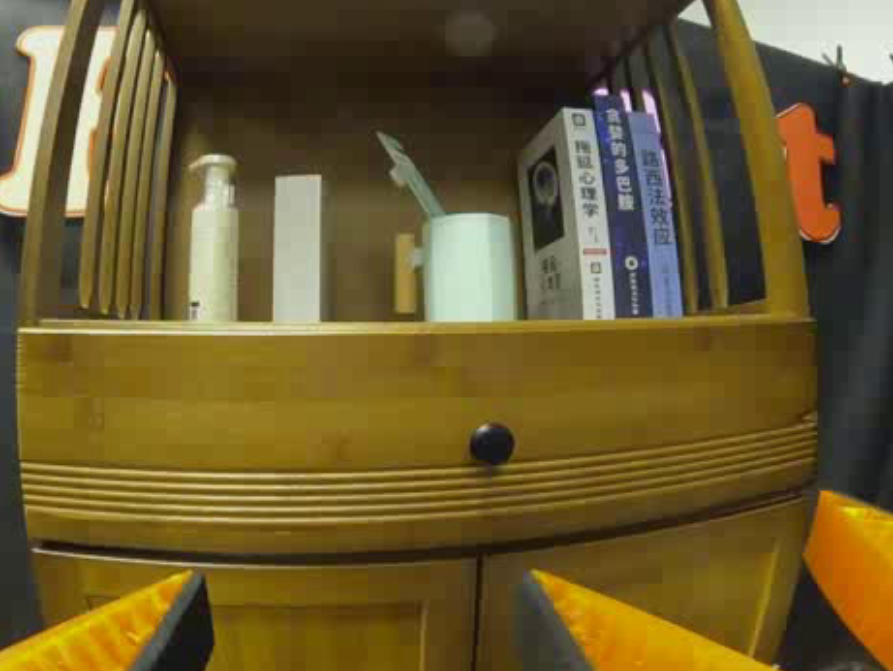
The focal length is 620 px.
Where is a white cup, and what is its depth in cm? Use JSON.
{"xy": [467, 243], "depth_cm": 48.8}
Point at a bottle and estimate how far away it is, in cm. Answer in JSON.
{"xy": [217, 208], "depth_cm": 58.2}
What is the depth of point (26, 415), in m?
0.307
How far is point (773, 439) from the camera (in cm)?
34.8
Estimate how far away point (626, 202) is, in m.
0.548
